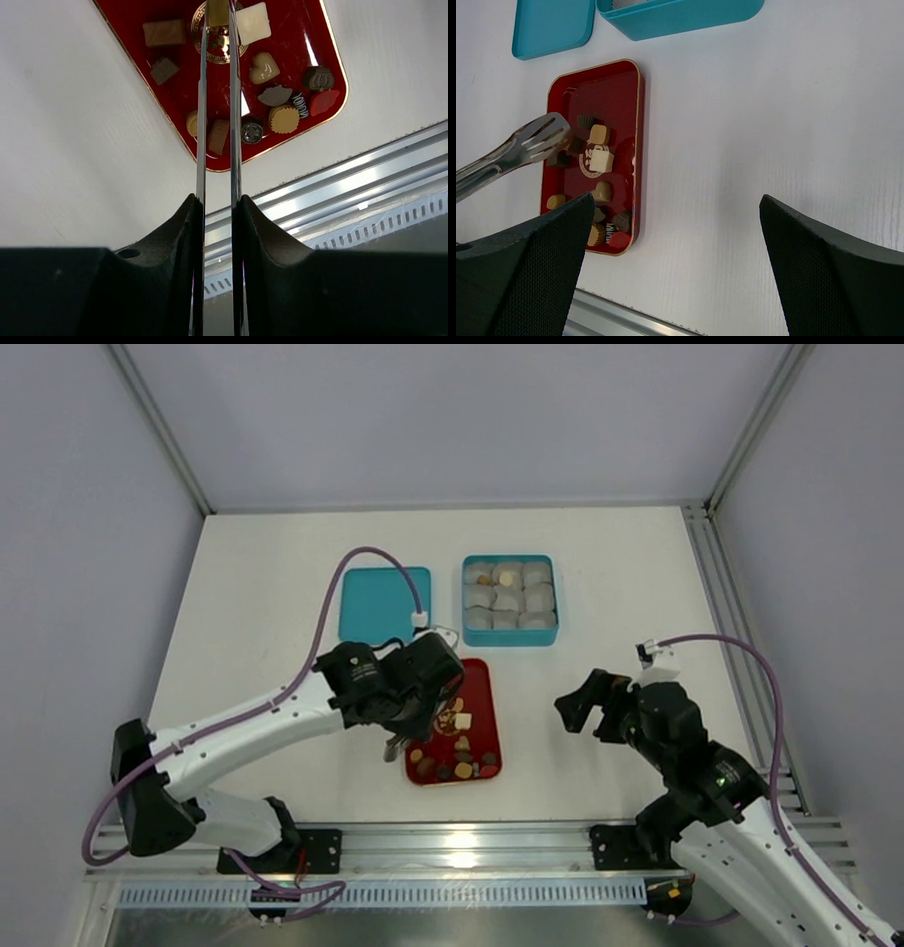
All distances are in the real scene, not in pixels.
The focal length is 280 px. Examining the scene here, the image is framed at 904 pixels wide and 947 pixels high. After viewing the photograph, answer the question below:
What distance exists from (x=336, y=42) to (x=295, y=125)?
87 mm

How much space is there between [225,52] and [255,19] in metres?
0.040

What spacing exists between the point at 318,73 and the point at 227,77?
0.086 m

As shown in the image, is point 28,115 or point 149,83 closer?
point 149,83

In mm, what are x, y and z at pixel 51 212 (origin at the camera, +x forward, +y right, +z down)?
(322, -205, 51)

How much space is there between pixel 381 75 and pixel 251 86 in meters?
0.134

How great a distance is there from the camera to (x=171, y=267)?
0.216 ft

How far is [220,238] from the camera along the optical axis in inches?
13.94

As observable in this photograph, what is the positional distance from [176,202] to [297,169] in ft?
0.479

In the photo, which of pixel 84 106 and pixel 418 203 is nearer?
pixel 84 106

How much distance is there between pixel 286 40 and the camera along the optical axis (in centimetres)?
25.5

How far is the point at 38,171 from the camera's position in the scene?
0.980 ft

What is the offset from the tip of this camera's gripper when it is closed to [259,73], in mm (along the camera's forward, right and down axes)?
(108, 36, -108)

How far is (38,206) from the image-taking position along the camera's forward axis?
31.8 cm

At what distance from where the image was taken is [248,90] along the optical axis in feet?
0.893

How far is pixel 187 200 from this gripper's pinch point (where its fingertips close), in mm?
20

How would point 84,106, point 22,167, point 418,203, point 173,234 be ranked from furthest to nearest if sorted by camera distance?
point 418,203, point 22,167, point 84,106, point 173,234

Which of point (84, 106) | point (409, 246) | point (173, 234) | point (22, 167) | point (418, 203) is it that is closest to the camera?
point (173, 234)

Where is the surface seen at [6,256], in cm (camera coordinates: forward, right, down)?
(3.4, -2.7, 1.1)

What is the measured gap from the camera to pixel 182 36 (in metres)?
0.235

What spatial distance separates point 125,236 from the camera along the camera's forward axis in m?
0.343

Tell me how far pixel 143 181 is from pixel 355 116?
245 millimetres

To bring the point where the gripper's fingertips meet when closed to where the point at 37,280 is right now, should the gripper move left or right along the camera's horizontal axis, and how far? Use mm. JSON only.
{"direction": "left", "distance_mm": 19}

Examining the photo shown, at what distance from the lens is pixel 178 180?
1.030 feet

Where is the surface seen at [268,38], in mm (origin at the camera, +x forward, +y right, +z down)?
(254, 41, -121)

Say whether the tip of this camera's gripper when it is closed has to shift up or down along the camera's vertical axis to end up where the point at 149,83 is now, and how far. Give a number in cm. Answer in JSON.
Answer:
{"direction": "up", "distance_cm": 9.6}

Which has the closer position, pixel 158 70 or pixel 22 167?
pixel 158 70
